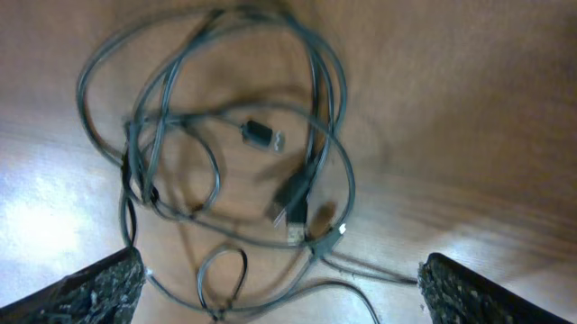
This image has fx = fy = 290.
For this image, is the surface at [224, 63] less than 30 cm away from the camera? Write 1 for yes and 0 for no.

1

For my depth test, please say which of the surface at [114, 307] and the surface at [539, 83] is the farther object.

the surface at [539, 83]

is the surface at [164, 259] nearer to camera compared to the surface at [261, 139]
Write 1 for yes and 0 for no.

0

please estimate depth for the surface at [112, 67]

~18.2 cm

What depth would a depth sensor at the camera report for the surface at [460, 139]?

~20.2 cm

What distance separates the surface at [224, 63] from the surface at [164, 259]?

~16.2 cm

